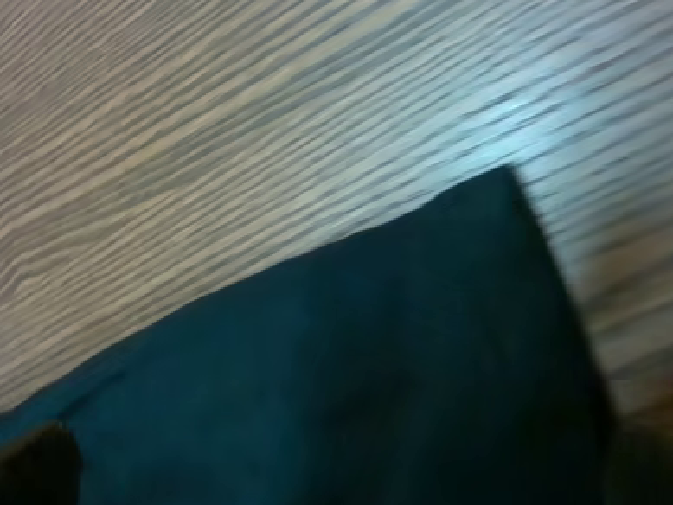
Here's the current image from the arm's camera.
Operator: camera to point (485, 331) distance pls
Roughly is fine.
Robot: Estimated at 155 millimeters.
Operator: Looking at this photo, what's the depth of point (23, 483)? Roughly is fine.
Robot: That's 79 millimeters.
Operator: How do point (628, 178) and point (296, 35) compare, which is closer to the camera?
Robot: It's point (628, 178).
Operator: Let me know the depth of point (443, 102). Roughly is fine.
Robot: 156 millimeters from the camera.
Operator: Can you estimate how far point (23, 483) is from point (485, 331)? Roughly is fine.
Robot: They're about 115 millimeters apart.
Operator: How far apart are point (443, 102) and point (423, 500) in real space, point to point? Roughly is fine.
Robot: It's about 115 millimeters.
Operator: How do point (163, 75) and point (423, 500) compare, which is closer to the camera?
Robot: Point (423, 500) is the nearer one.
